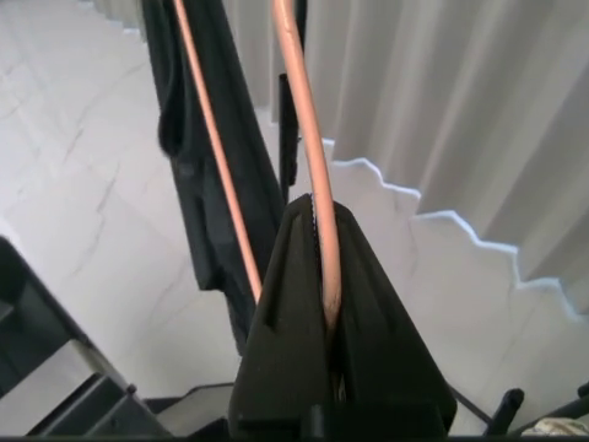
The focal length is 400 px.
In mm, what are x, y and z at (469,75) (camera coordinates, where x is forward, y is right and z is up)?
(1141, 500, 417)

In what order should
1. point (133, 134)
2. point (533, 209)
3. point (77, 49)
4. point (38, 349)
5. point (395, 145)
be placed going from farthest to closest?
1. point (77, 49)
2. point (133, 134)
3. point (395, 145)
4. point (533, 209)
5. point (38, 349)

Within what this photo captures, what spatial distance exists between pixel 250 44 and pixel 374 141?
2.228 ft

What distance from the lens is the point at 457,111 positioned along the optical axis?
1.220 meters

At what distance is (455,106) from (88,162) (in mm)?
1427

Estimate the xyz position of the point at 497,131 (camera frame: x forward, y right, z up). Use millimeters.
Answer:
(1211, 615, 270)

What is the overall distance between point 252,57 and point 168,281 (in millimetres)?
1040

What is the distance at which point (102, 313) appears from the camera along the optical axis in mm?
1217

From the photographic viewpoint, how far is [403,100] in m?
1.362

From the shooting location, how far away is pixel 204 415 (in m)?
0.794

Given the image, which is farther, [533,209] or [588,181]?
[533,209]

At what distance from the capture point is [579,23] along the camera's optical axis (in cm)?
92.2

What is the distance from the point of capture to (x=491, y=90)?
1133mm

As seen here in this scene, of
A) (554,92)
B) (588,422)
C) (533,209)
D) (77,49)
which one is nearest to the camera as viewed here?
(588,422)

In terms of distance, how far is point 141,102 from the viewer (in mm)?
1913

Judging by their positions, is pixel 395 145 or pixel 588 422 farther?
pixel 395 145

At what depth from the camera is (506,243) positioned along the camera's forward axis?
1414mm

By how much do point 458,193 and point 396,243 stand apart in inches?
11.11

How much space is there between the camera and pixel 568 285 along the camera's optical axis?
1.297 m

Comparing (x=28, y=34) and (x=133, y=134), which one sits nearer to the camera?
(x=133, y=134)

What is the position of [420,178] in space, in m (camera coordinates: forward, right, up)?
(1.527, 0.480, 0.163)

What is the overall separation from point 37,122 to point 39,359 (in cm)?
175.9

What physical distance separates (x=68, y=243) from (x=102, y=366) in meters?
1.136
